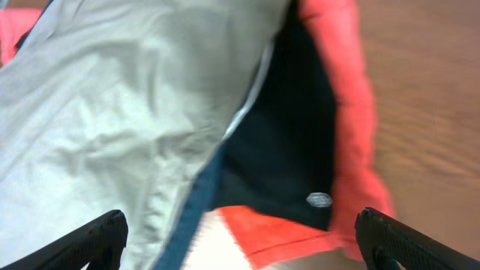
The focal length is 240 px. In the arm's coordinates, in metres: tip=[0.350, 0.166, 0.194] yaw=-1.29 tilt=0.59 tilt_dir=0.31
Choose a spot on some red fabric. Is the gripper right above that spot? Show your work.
Red fabric: pixel (275, 240)
Where the gripper would land: (243, 186)
Gap right in the image ≈ 0.037 m
Gap up in the image ≈ -0.062 m
Image right, in the arm's axes = (cos(yaw), sin(yaw)) = (cos(-1.29), sin(-1.29)) = (0.277, -0.961)
Image up, in the arm's axes = (-sin(yaw), cos(yaw)) = (0.961, 0.277)
Move = gap right · image right + gap up · image up = 0.037 · (0.277, -0.961) + (-0.062) · (0.961, 0.277) = (-0.049, -0.053) m
New position = tip + move = (0.350, 0.166) + (-0.049, -0.053) = (0.301, 0.113) m
Distance to move = √((-0.049)² + (-0.053)²) = 0.072 m
Lined up (within 0.02 m)? 0.072 ≥ 0.02, so no
